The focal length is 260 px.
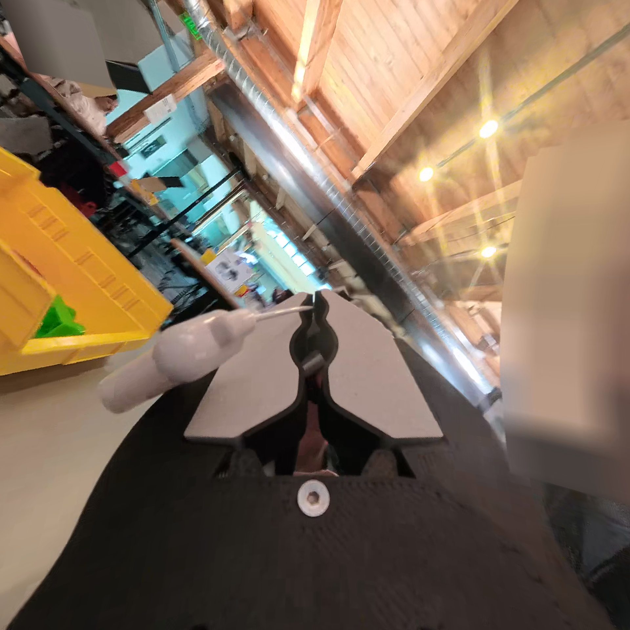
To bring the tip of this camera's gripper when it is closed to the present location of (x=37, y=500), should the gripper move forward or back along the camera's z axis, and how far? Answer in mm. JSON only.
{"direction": "forward", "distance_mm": 45}

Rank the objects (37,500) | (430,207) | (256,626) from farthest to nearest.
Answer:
1. (430,207)
2. (37,500)
3. (256,626)

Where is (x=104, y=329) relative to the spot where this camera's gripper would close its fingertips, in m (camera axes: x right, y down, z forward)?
(-0.306, 0.032, 0.241)

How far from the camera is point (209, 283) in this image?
162.8 centimetres

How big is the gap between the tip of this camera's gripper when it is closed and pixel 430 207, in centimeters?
408.9

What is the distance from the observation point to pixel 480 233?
129.61 inches

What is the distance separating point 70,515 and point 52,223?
39.4cm

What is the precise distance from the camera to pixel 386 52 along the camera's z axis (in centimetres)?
259.9

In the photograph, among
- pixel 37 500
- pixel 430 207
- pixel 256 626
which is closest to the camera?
pixel 256 626

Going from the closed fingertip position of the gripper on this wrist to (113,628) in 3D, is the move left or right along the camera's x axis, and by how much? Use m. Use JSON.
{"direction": "left", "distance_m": 0.028}

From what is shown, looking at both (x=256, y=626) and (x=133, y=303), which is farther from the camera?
(x=133, y=303)

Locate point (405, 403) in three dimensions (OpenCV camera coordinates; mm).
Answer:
(24, 24, 71)

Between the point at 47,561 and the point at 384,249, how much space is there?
4.119m

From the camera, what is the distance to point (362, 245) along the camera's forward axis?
4.451m

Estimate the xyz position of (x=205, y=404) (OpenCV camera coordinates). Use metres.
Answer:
(-0.029, 0.024, 0.071)

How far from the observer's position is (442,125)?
8.834 feet

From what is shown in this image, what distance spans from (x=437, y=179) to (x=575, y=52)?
1510mm

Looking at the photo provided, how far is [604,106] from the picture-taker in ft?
5.829

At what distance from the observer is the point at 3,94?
13.577 feet

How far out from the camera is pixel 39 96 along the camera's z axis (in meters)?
1.542

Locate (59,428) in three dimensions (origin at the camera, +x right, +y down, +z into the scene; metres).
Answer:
(-0.231, 0.102, 0.239)

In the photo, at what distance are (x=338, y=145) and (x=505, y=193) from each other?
97.52 inches

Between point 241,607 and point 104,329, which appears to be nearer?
point 241,607

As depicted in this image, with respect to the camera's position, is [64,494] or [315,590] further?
[64,494]

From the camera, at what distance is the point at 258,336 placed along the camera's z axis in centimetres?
9.5

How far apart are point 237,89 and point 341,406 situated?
5367mm

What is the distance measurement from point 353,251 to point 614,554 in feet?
14.602
